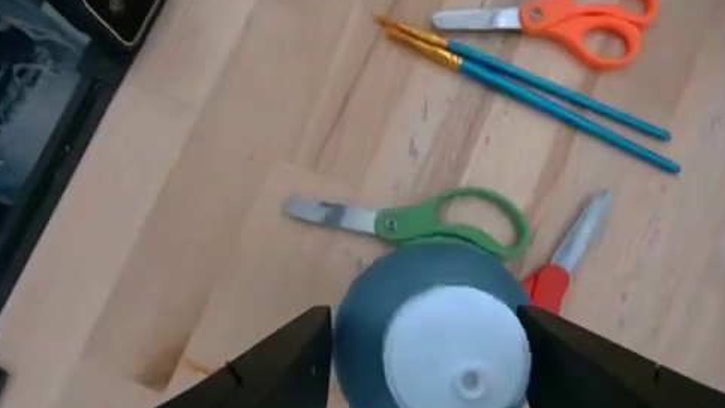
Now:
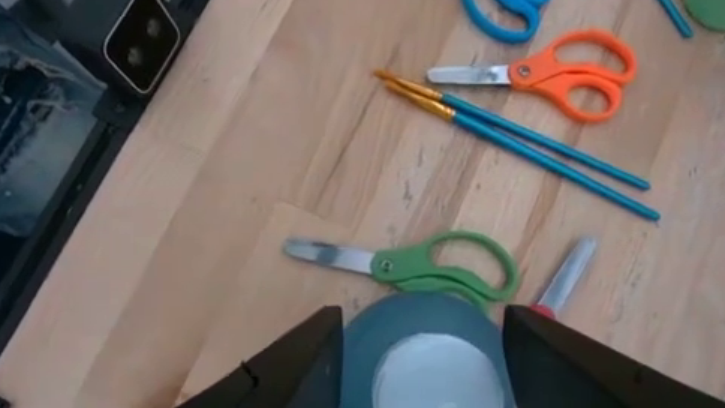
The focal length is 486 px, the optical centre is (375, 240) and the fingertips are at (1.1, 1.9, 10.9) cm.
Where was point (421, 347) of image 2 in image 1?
[439, 299]
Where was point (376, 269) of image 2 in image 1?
[381, 228]
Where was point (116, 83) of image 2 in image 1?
[99, 34]
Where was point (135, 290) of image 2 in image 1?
[130, 254]
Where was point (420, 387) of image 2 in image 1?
[437, 343]
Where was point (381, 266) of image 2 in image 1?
[385, 224]
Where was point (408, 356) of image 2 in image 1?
[425, 308]
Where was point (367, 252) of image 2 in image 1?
[371, 211]
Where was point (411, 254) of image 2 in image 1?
[417, 212]
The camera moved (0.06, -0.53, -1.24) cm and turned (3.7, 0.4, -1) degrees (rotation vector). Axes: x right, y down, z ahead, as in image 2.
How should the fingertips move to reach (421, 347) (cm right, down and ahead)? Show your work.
Same point in image 1: (439, 299)
Lens distortion: small
Corrected for the turn = (439, 299) rotated by (-3.7, -0.4, 1) degrees = (435, 332)
Parallax in y = 332 - 347 = -15 px
Pixels from centre = 332 - 240 = 92 px
Depth = (focal length * move down - pixels from centre * move ahead) / parallax = (486 * (-0.53) - 92 * (-1.24)) / (-15) = (-257.58 - (-114.08)) / (-15) = -143.5 / (-15) = 9.6 cm
Right of the camera = (x - centre x) * depth / focal length = (421 - 375) * 9.6 / 486 = 0.9 cm
Down from the camera = (y - centre y) * depth / focal length = (347 - 240) * 9.6 / 486 = 2.1 cm
From the fingertips = (right, down, depth) - fingertips = (0.9, 2.1, 9.6) - (1.1, 1.9, 10.9) = (-0.2, 0.2, -1.3) cm
Between the fingers? yes
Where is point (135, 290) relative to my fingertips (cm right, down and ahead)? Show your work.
Same point in image 1: (130, 254)
Lens distortion: small
Corrected for the turn = (130, 254) rotated by (-3.7, -0.4, 1) degrees = (124, 281)
Parallax in x = 124 - 135 = -11 px
Pixels from centre = 124 - 375 = -251 px
Depth = (focal length * move right - pixels from centre * move ahead) / parallax = (486 * 0.06 - (-251) * (-1.24)) / (-11) = (29.16 - 311.24) / (-11) = -282.08 / (-11) = 25.6 cm
Right of the camera = (x - centre x) * depth / focal length = (135 - 375) * 25.6 / 486 = -12.6 cm
Down from the camera = (y - centre y) * depth / focal length = (290 - 240) * 25.6 / 486 = 2.6 cm
From the fingertips = (right, down, depth) - fingertips = (-12.6, 2.6, 25.6) - (1.1, 1.9, 10.9) = (-13.7, 0.7, 14.7) cm
Between the fingers? no
